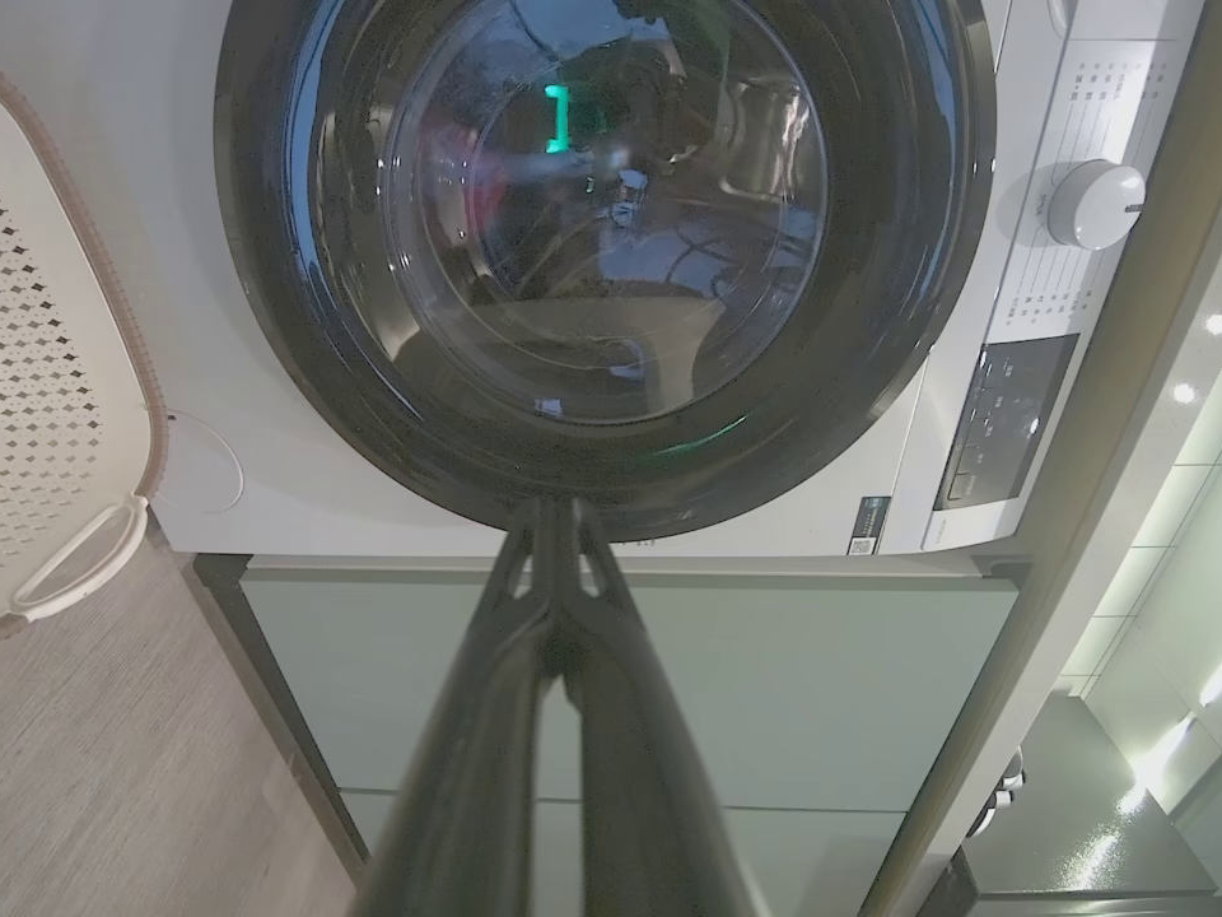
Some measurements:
distance camera the white dial
(in mm)
=> 391 millimeters
Tell me the distance from the camera to the door. (in mm)
=> 462 millimeters
Before I pick it up, is the white dial wider than 30 millimeters?
=> yes
